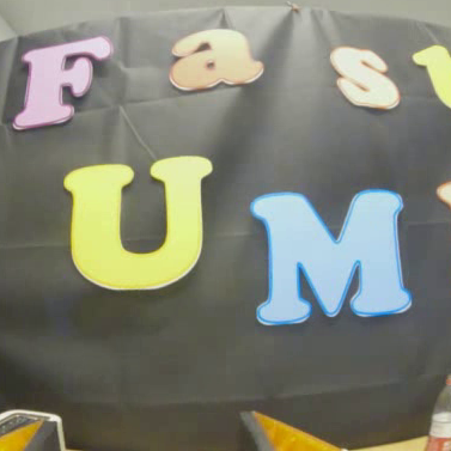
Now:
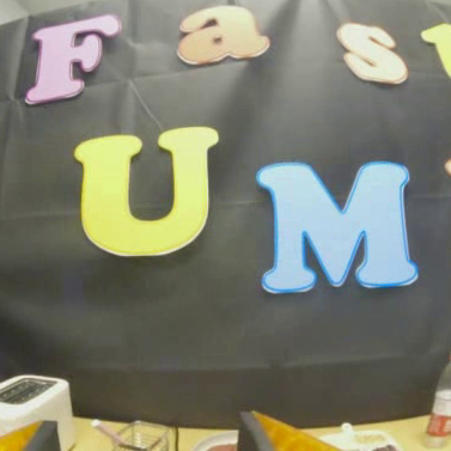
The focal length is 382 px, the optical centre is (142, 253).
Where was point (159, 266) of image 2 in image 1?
[151, 298]
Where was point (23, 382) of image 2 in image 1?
[14, 417]
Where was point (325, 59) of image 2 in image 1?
[319, 84]
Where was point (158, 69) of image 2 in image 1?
[150, 95]
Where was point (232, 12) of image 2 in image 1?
[225, 36]
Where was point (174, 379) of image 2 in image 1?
[168, 412]
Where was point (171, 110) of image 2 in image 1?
[163, 138]
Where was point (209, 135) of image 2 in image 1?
[203, 165]
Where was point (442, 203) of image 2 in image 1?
[434, 230]
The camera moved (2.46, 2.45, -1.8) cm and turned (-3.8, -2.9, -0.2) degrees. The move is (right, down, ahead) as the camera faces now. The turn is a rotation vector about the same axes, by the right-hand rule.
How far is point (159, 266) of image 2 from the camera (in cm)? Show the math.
Match in image 1: (151, 298)
Lens distortion: too large to triangulate
Depth by eye ≈ 86.4 cm
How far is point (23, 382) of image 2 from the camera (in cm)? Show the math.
Match in image 1: (14, 417)
Lens distortion: too large to triangulate
Depth by eye ≈ 69.3 cm
